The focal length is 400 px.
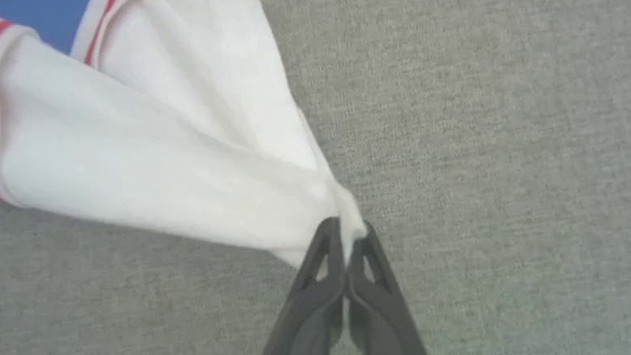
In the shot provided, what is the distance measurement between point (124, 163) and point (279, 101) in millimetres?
57

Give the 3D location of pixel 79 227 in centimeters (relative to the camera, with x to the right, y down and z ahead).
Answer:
(-8.9, 1.9, 15.2)

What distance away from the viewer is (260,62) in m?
0.14

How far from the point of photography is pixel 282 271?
0.455 ft

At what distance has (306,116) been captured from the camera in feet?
0.47

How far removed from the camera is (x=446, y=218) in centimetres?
13.2

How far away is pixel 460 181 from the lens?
0.439ft

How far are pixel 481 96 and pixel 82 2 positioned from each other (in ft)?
0.50

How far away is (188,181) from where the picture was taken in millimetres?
134

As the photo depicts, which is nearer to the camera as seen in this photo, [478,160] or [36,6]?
[478,160]

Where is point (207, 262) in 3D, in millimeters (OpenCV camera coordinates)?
(-39, 31, 143)

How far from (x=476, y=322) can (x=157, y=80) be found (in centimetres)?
13.6

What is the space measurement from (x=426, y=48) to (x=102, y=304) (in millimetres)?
149

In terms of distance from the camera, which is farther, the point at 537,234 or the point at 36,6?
the point at 36,6

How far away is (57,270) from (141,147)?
2.34 inches

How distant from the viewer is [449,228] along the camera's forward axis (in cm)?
13.2

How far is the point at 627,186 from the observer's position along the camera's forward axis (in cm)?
12.6

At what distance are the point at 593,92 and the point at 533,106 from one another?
0.02 m

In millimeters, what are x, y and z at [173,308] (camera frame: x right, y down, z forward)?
(-51, 47, 142)

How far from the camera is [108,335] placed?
143 mm

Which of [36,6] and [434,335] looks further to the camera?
[36,6]
